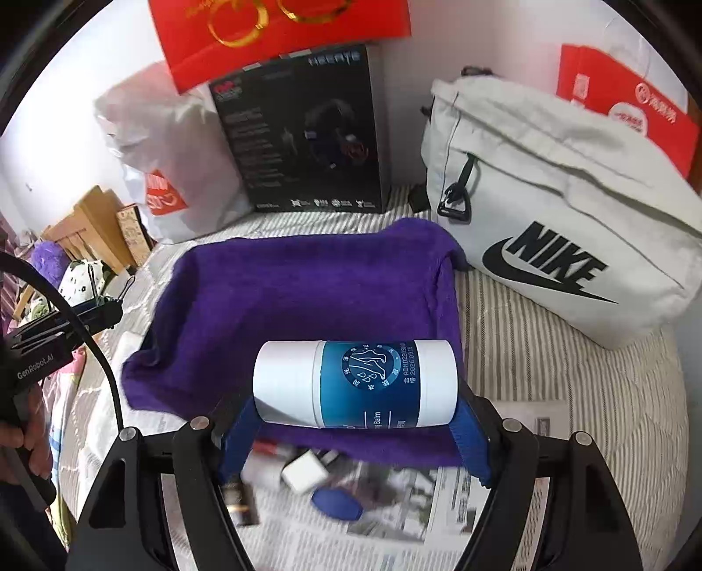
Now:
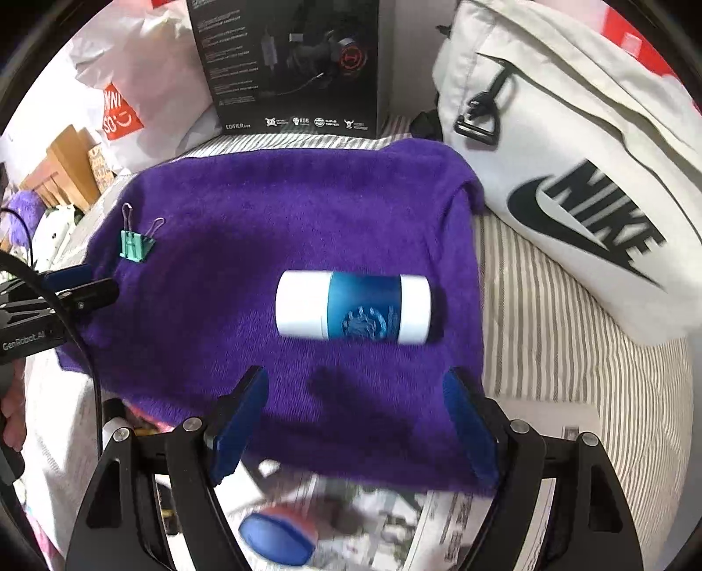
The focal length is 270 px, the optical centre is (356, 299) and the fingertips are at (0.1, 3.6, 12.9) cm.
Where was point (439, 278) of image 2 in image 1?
[435, 322]
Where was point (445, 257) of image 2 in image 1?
[439, 306]
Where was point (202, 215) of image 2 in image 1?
[254, 287]
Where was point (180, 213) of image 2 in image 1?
[234, 283]
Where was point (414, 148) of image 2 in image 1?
[411, 226]
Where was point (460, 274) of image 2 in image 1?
[447, 318]
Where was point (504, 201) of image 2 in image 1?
[480, 259]
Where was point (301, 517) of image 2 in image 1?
[351, 494]
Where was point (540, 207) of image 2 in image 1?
[506, 261]
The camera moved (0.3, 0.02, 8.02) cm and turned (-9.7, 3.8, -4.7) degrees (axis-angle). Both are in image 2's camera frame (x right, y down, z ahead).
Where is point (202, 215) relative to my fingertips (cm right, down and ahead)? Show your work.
Same point in image 1: (254, 287)
Lens distortion: too large to triangulate
Depth ≈ 20.8 cm
Right of the camera ≈ -14.0 cm
Down from the camera ≈ -7.6 cm
Offset = (right, down, depth) - fingertips = (-14.0, -7.6, 20.8) - (0.1, 3.6, 12.9) = (-14.1, -11.2, 7.9) cm
Between the fingers? no
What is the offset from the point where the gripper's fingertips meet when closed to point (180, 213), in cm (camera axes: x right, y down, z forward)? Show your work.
Same point in image 1: (234, 283)
Lens distortion: too large to triangulate
Depth ≈ 21.3 cm
Right of the camera ≈ -17.3 cm
Down from the camera ≈ -8.3 cm
Offset = (right, down, depth) - fingertips = (-17.3, -8.3, 21.3) - (0.1, 3.6, 12.9) = (-17.4, -11.9, 8.4) cm
Between the fingers? no
